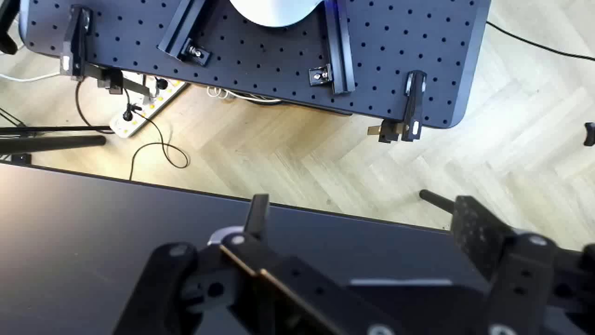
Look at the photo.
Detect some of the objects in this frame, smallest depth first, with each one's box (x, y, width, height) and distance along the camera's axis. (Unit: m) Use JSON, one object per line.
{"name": "black metal bracket", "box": [60, 5, 90, 91], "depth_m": 0.516}
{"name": "black metal bracket", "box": [158, 0, 53, 67], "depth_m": 0.519}
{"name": "black metal bracket", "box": [309, 0, 46, 94], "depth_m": 0.523}
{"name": "black metal bracket", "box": [368, 70, 59, 73], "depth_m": 0.530}
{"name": "black perforated metal board", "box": [20, 0, 470, 128], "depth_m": 0.537}
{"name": "white power strip", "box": [110, 72, 79, 66], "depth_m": 1.340}

